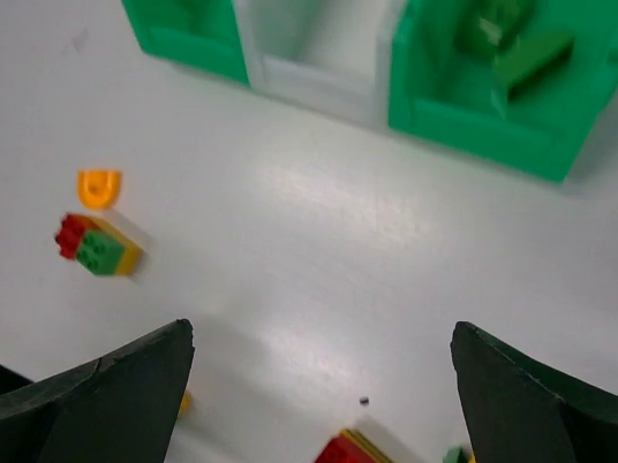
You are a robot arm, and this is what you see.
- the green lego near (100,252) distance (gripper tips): 32.5 centimeters
